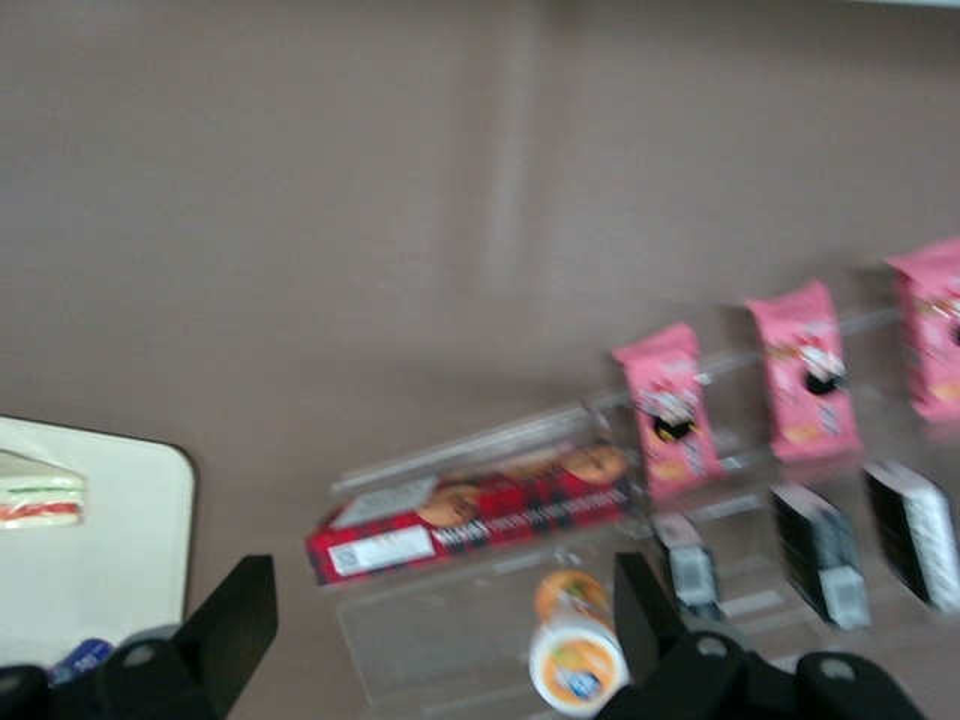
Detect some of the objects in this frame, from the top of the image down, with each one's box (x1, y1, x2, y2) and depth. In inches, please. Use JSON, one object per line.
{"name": "pink snack packet", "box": [747, 280, 861, 462], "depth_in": 16.4}
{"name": "pink snack packet", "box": [612, 324, 723, 500], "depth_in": 16.8}
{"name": "white tray", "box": [0, 417, 194, 666], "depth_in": 22.0}
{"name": "red cookie box", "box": [304, 442, 633, 585], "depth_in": 16.1}
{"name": "packaged sandwich", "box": [0, 452, 86, 530], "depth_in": 22.1}
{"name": "white orange bottle", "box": [530, 570, 630, 718], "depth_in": 13.5}

